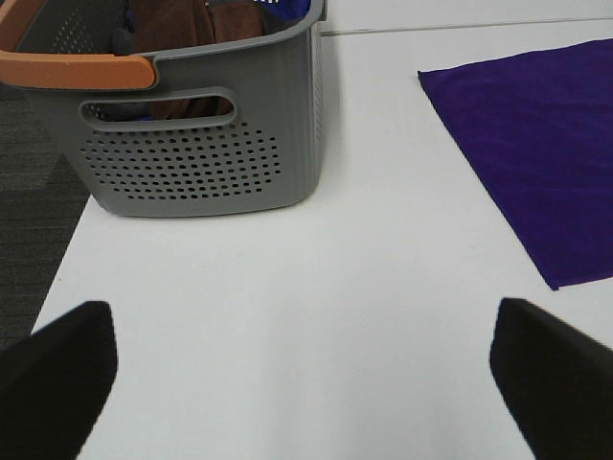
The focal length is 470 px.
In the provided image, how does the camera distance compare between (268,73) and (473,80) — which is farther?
(473,80)

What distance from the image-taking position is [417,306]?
381mm

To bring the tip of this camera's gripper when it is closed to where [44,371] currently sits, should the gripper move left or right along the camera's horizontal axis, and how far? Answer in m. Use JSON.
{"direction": "left", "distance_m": 0.049}

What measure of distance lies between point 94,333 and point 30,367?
0.022 metres

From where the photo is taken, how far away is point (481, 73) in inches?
22.19

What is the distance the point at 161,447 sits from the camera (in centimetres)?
33.0

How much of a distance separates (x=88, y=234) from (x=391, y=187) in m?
0.298

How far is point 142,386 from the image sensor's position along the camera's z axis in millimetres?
360

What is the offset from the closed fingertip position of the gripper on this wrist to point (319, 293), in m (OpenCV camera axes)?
(0.012, 0.039, 0.276)

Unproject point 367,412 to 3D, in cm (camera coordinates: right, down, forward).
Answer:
(4.4, 14.2, 33.2)

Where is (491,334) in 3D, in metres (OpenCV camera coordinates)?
(0.142, 0.095, 0.361)

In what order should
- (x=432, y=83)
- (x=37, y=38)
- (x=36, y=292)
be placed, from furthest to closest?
(x=36, y=292) → (x=432, y=83) → (x=37, y=38)

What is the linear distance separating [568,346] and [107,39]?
1.847ft

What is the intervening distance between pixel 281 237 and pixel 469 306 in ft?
0.566

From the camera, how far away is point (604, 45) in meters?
0.576

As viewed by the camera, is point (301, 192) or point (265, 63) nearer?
point (265, 63)

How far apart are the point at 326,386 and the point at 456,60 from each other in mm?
432

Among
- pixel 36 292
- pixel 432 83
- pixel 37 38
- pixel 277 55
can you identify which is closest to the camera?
pixel 277 55

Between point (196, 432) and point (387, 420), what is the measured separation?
0.436ft

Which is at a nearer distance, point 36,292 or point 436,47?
point 436,47

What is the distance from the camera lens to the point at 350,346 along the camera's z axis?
1.196 ft

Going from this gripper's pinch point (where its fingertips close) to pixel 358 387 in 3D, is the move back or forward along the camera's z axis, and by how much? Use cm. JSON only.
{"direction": "forward", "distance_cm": 22.3}

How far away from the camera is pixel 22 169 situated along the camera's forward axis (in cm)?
158.7

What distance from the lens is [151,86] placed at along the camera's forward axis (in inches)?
12.84

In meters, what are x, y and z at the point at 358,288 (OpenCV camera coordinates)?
(0.045, 0.067, 0.396)

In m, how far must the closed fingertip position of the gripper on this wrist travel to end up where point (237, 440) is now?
0.248

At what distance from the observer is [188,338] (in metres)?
0.381
